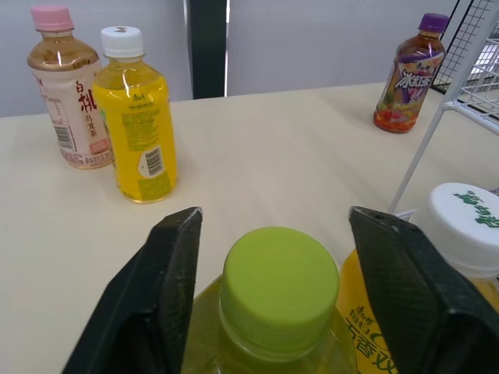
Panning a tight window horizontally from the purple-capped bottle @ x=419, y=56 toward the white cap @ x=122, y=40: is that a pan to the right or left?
Left.
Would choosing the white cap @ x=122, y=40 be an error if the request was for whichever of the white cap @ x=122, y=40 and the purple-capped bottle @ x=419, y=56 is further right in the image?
Yes.
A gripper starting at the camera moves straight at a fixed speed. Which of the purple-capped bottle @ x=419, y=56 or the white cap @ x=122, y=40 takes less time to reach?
The white cap.
